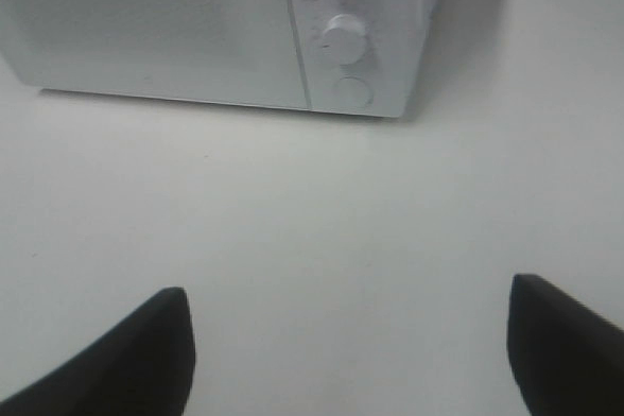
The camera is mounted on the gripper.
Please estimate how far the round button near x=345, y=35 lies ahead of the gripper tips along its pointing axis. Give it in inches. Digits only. 12.8
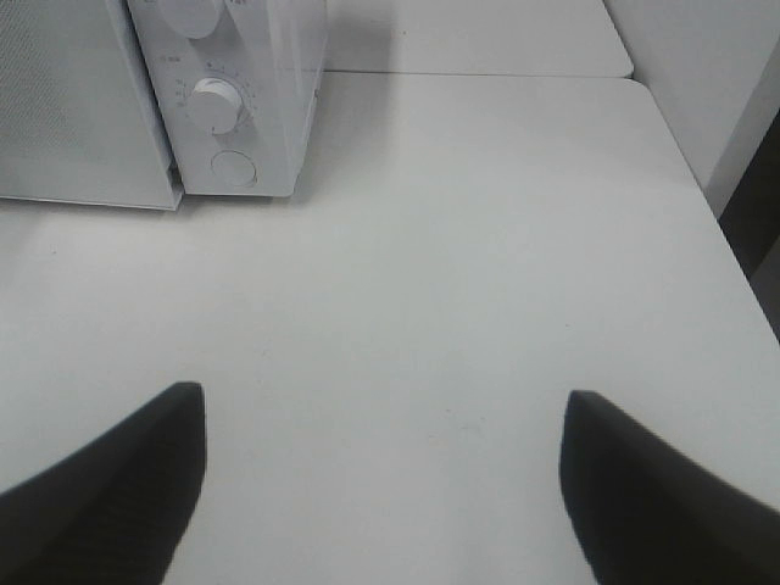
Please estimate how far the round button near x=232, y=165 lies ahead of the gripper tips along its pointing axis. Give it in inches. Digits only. 15.1
